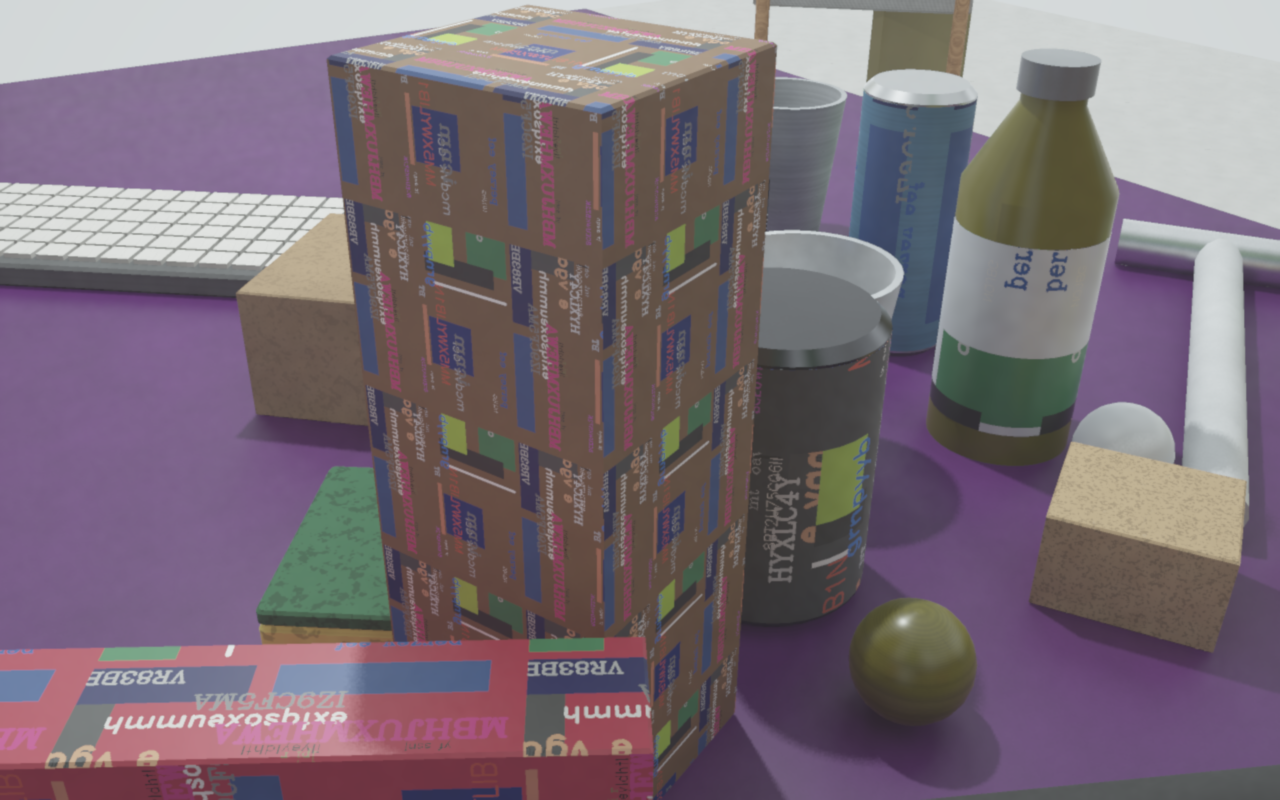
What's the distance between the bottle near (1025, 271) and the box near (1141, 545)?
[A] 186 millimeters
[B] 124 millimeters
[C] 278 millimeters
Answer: [B]
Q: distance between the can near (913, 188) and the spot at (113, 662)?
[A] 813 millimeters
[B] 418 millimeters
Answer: [B]
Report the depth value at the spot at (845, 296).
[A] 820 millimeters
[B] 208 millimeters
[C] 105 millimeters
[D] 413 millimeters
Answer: [D]
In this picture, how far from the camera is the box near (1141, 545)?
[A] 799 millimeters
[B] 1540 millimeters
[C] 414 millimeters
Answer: [C]
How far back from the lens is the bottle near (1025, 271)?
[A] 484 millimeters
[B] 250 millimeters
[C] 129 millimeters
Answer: [A]
